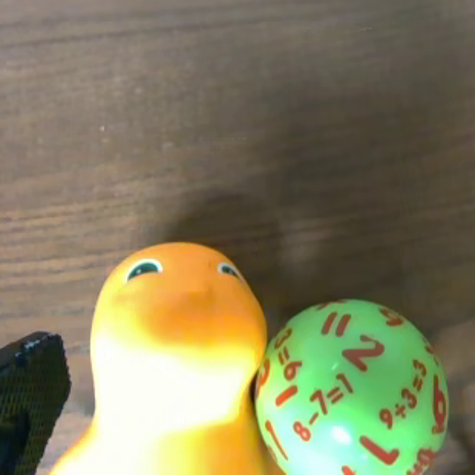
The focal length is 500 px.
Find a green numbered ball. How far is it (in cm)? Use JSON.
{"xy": [353, 405], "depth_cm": 14.4}
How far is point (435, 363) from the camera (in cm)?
16.4
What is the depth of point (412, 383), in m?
0.151
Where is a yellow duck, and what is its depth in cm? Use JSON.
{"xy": [180, 322], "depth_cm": 15.3}
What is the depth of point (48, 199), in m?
0.229
